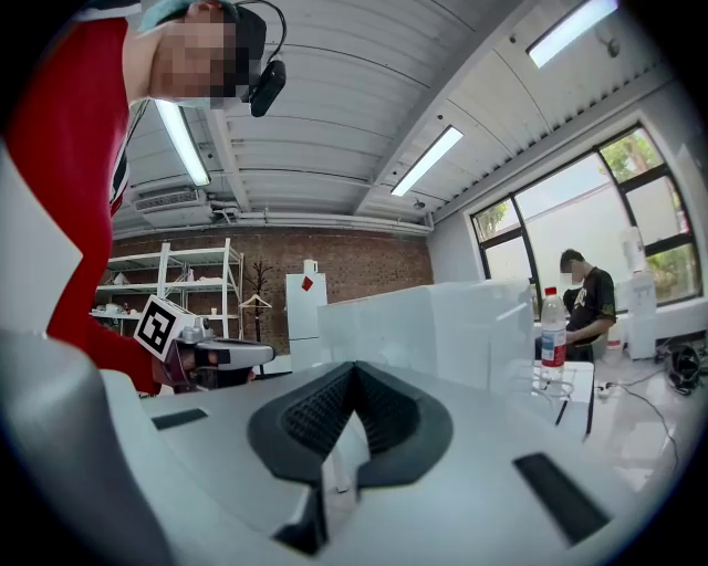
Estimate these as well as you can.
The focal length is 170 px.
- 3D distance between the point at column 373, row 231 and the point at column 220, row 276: 2.85 meters
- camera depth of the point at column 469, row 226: 2.74 meters
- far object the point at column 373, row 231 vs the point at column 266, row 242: the point at column 373, row 231
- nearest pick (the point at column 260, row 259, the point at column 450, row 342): the point at column 450, row 342
